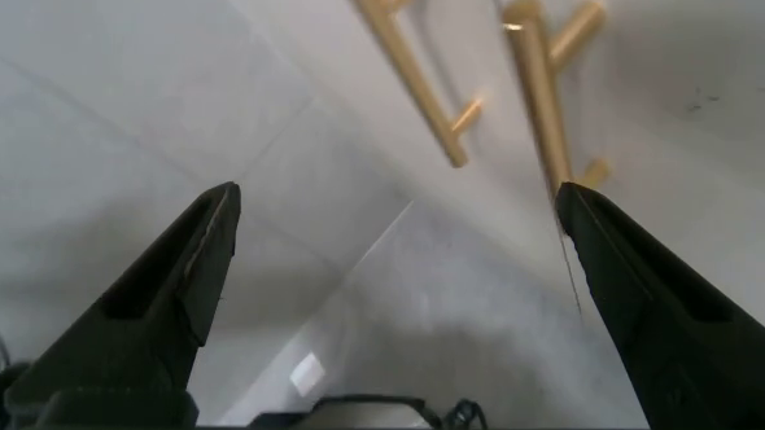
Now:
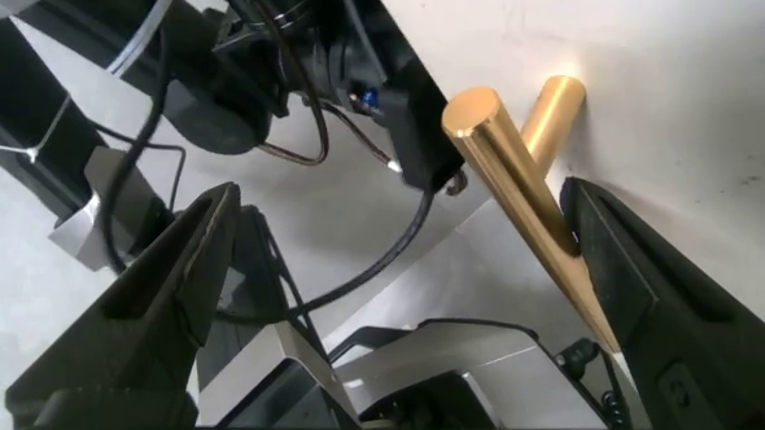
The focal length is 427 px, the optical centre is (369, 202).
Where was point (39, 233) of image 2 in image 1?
out of view
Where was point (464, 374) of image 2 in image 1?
out of view
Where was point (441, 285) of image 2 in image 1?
[332, 345]
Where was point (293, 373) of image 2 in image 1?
out of view
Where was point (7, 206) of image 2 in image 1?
out of view
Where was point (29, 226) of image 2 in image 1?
out of view
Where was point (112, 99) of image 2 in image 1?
out of view
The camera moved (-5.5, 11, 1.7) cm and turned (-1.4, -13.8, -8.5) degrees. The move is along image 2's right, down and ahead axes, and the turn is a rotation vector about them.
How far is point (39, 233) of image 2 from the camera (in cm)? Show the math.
Match in image 1: out of view, so can't triangulate
Depth by eye ≈ 56.3 cm
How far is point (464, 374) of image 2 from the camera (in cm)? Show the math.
Match in image 1: out of view, so can't triangulate
Depth by eye ≈ 52.9 cm
